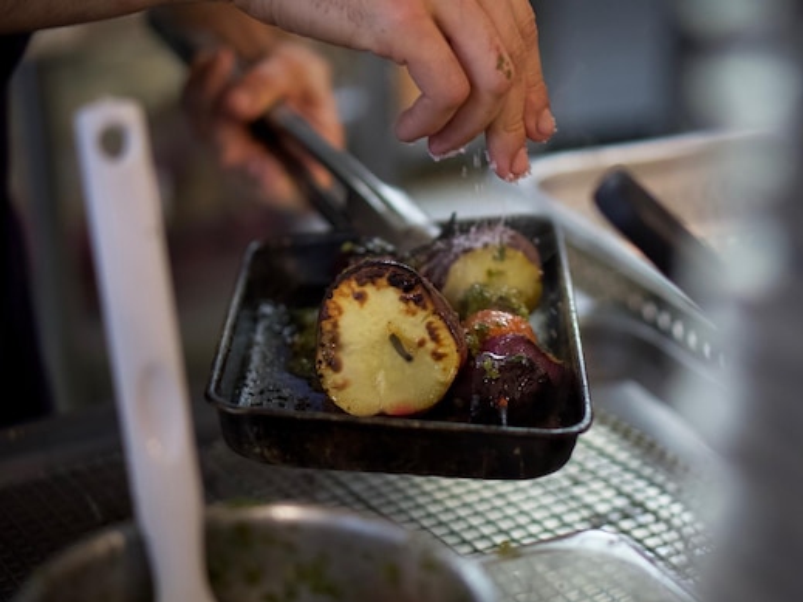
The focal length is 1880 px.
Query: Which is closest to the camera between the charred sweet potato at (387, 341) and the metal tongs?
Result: charred sweet potato
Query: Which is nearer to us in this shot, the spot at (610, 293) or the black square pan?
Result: black square pan
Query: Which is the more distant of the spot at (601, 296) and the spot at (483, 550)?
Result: spot at (601, 296)
